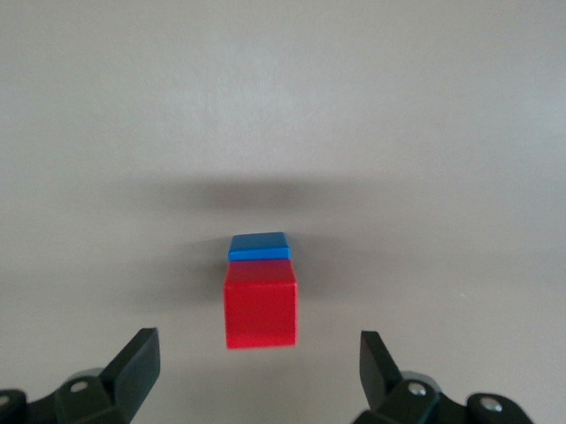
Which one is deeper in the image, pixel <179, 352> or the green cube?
I can't tell, because I don't see any green cube.
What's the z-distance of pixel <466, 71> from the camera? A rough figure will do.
31 cm.
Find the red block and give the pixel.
<260, 303>
